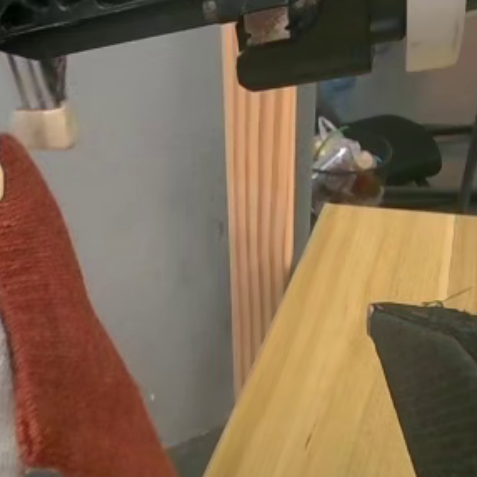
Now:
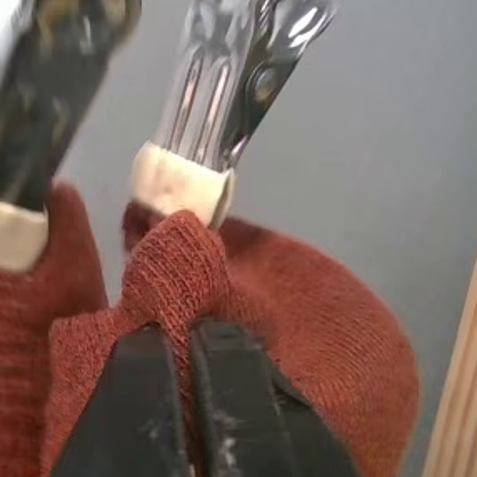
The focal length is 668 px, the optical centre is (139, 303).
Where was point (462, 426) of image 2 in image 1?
[247, 258]
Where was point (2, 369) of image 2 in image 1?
moved
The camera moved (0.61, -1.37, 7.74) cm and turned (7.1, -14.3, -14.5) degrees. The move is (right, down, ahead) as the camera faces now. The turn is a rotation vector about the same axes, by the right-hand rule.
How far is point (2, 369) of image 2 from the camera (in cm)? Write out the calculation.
Match in image 1: it moved, so can't triangulate
Depth ~ 11.8 cm
